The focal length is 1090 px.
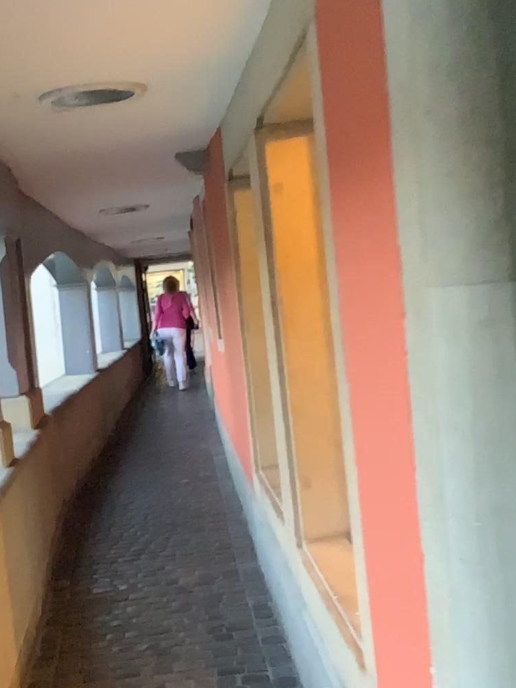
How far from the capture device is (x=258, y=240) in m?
3.64

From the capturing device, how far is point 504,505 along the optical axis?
1496 millimetres

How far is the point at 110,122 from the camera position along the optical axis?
4374 millimetres

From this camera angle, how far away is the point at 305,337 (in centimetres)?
348

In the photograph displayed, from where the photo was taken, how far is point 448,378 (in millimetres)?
1523

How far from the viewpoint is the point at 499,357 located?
4.88 feet

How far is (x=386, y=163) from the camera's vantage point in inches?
69.4

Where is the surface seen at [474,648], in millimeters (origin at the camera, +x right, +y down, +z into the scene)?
(304, 432, 1561)

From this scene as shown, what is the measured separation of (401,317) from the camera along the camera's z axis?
1.59 m

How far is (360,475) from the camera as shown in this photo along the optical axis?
209cm

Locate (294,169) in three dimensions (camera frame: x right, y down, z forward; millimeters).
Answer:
(112, -540, 3408)
